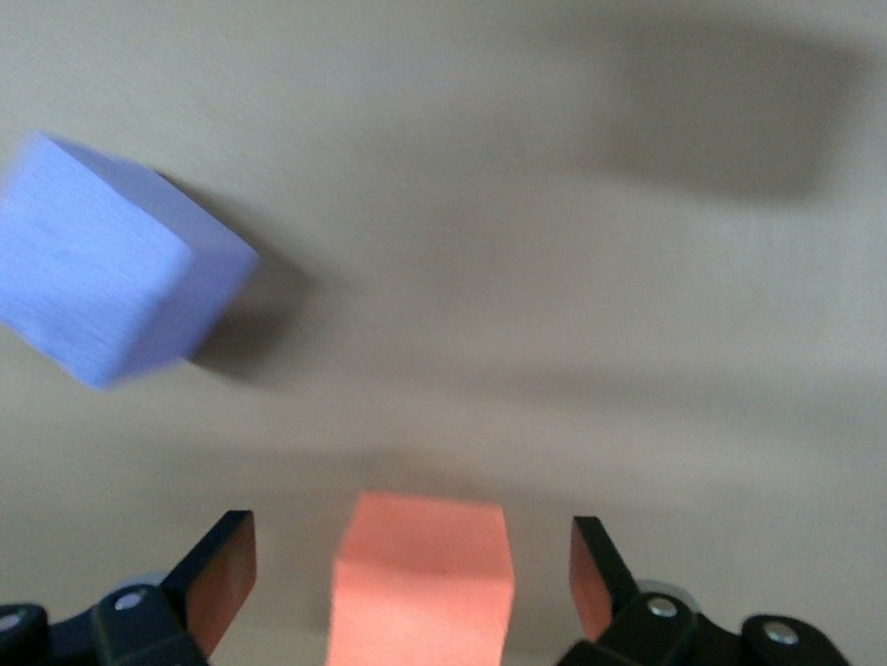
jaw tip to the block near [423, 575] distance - 0.025 meters.
